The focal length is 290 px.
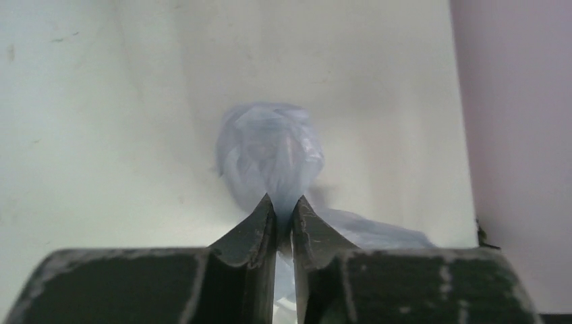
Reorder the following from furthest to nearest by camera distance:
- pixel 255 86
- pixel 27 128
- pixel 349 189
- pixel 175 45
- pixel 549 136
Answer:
pixel 549 136 > pixel 349 189 > pixel 255 86 > pixel 175 45 > pixel 27 128

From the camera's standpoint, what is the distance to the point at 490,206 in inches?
27.60

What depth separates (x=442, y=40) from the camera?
0.64m

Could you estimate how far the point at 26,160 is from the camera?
32.4 cm

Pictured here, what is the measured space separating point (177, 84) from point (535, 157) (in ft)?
2.35

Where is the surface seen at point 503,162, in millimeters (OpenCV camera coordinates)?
(500, -2, 665)

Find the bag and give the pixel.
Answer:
(270, 152)

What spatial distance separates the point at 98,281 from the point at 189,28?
1.438 feet

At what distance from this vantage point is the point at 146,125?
14.83 inches

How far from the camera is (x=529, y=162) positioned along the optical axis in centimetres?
62.0

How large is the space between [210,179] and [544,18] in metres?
0.70

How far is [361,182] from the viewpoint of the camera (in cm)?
52.6

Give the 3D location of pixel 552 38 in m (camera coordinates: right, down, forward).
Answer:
(0.512, -0.242, 0.557)

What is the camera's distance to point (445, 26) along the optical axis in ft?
2.10

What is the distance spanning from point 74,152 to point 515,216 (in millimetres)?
852

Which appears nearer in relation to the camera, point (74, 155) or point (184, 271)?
point (184, 271)

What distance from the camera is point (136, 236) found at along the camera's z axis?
0.37 meters
